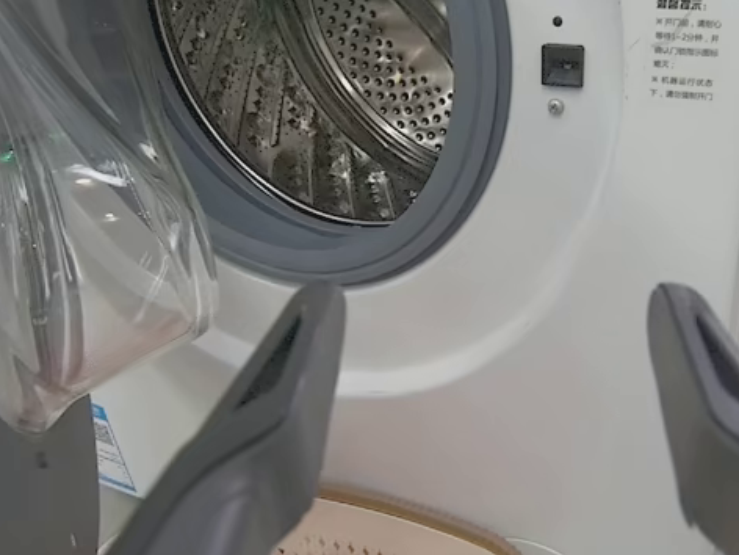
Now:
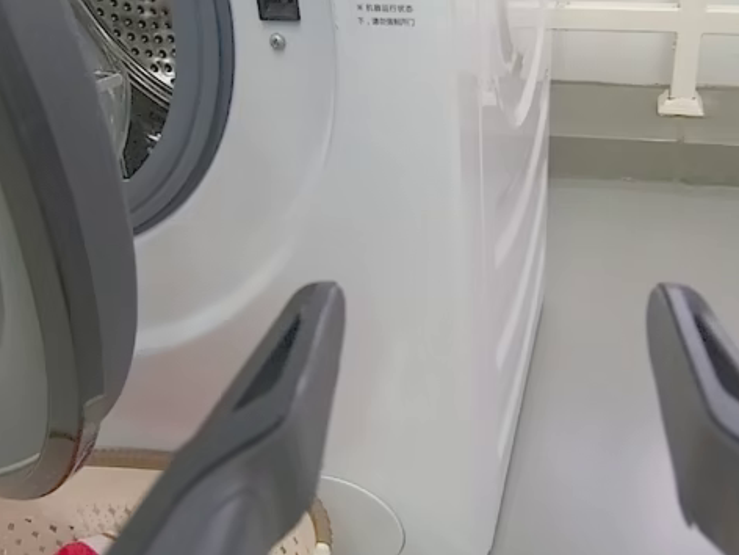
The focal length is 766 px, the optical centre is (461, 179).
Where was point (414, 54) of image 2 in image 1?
[706, 130]
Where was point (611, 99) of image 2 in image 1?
out of view
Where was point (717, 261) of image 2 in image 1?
out of view
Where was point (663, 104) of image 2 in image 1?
out of view
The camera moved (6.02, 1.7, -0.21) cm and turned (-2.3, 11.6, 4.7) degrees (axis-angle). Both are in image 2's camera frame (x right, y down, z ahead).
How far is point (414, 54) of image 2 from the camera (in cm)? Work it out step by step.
Same point in image 1: (706, 130)
Lens distortion: small
Without the rotation = (706, 130) rotated by (2.3, -11.6, -4.7) degrees = (538, 89)
Disparity in x = 538 - 414 = 124 px
Pixels from centre = 538 - 461 = 77 px
Depth = (focal length * move right - pixels from centre * move ahead) / disparity = (766 * 6.02 - 77 * (-0.21)) / 124 = (4611.32 - (-16.17)) / 124 = 4627.49 / 124 = 37.3 cm
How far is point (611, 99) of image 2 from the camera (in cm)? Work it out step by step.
Same point in image 1: out of view, so can't triangulate
Depth by eye: about 126.4 cm
